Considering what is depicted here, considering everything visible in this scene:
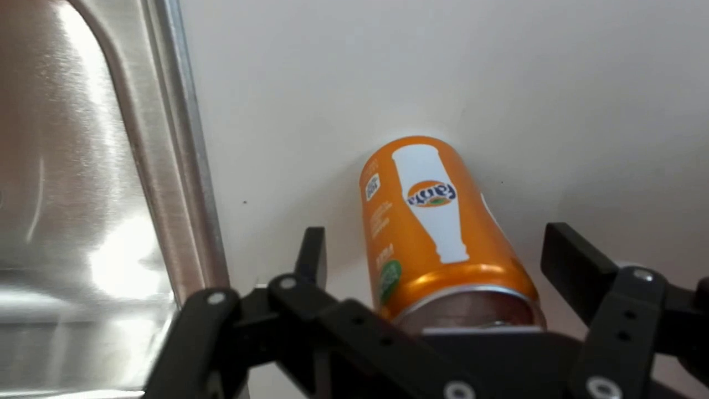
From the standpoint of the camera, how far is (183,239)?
0.230 metres

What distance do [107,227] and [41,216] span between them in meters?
0.034

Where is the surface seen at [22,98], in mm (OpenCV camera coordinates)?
(-157, -45, 189)

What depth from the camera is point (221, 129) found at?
0.197m

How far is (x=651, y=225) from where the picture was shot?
9.72 inches

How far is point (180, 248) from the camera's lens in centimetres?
23.4

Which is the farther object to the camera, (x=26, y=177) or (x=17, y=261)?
(x=17, y=261)

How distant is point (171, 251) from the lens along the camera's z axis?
23.7 cm

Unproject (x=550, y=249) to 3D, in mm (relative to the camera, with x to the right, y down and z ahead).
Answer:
(73, 21, 154)

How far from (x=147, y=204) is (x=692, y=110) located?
0.952ft

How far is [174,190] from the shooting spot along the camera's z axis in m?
0.212

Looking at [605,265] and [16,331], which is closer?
[605,265]

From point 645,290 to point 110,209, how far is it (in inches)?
9.61

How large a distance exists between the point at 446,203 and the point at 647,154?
0.460 feet

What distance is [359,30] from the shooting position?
0.573 ft

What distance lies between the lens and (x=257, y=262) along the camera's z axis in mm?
246

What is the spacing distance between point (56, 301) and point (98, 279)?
4.1 cm

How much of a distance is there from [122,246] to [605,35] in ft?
0.910

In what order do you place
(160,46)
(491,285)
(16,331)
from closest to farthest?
(491,285) < (160,46) < (16,331)

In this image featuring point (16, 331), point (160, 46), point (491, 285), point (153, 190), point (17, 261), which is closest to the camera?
point (491, 285)

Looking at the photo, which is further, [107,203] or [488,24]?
[107,203]

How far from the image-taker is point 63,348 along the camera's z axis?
13.53 inches

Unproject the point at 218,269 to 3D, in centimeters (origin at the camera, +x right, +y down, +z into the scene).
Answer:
(-8.5, 4.5, 24.5)
